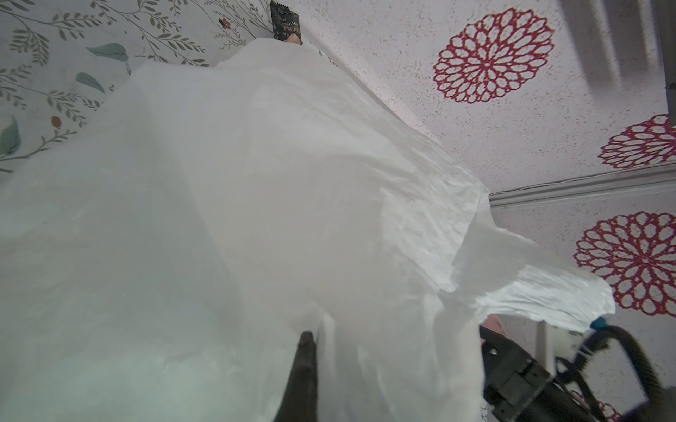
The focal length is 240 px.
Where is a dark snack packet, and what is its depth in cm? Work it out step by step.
Position in the image: (285, 19)
Opposite edges: (272, 24), (299, 20)
Size in pixels = √((299 - 272)² + (24 - 20)²) = 27 px
True size ≈ 4.2 cm
Depth = focal length × true size / size in pixels = 240 × 4.2 / 27 = 37.3 cm
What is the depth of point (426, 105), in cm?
53.1
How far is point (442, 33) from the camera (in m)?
0.401
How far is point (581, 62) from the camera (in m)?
0.394
